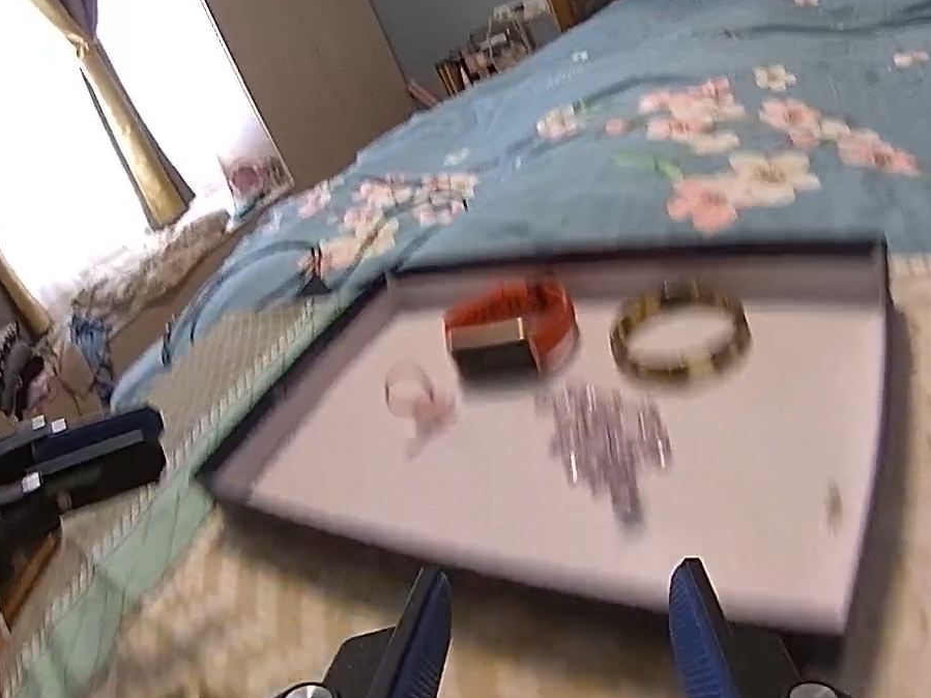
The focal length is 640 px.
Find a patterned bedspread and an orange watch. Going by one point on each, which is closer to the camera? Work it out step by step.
Patterned bedspread: at (924, 98), depth ~ 66.6 cm
Orange watch: at (521, 328), depth ~ 28.9 cm
Comparison: 28.9 < 66.6
Closer to the camera: orange watch
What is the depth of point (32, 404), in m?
1.534
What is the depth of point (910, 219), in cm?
42.4
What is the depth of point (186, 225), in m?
2.025
